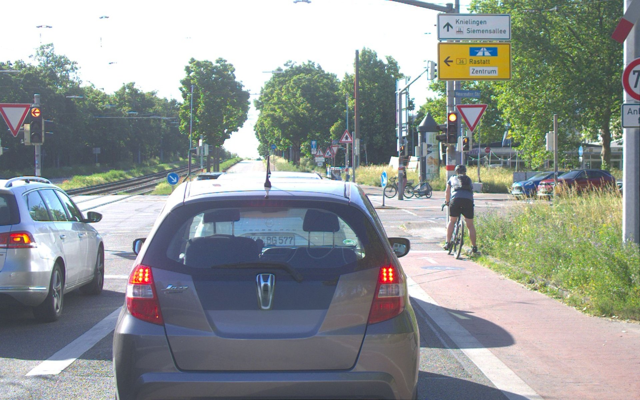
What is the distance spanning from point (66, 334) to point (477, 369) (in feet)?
13.5

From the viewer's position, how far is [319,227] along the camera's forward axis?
7.41 metres

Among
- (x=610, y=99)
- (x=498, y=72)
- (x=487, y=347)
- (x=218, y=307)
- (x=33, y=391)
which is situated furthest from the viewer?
(x=610, y=99)

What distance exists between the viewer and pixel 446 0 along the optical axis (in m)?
29.8

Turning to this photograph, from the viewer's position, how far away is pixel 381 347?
19.2 feet

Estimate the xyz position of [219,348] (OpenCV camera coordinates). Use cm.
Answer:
(-50, 78, 585)

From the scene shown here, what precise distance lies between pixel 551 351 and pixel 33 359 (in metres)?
4.55

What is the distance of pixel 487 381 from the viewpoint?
8723mm

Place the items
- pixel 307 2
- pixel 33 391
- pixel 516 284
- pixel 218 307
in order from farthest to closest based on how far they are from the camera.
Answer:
pixel 307 2 > pixel 516 284 > pixel 33 391 > pixel 218 307

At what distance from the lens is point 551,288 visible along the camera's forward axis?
51.0ft

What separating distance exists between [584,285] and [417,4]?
1639 cm

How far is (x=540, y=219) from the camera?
23339 millimetres

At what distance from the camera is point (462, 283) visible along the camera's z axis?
53.7ft

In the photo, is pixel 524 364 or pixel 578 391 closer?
pixel 578 391

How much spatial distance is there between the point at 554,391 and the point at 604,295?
5144 millimetres

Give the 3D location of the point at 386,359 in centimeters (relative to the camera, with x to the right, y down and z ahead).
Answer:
(35, 84, 587)

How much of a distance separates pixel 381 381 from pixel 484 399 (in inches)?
89.8

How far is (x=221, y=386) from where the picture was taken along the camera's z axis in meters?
5.84

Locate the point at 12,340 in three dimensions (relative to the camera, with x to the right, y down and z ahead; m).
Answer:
(-2.88, 1.35, 10.78)

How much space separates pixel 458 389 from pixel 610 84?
225ft

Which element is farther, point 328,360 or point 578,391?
point 578,391

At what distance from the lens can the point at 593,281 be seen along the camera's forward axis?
14149mm

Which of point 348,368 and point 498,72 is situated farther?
point 498,72
